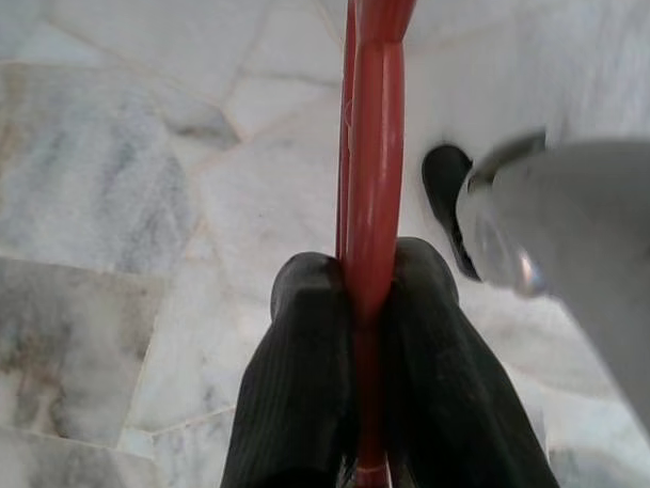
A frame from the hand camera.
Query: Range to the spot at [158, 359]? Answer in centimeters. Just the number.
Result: 71.0
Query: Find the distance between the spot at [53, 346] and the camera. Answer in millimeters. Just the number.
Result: 740
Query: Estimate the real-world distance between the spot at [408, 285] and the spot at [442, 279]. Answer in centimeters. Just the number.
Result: 0.7
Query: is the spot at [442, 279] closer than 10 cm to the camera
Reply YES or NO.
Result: YES
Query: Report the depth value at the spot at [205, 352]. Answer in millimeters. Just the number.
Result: 694
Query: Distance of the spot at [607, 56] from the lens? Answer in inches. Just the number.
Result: 21.5
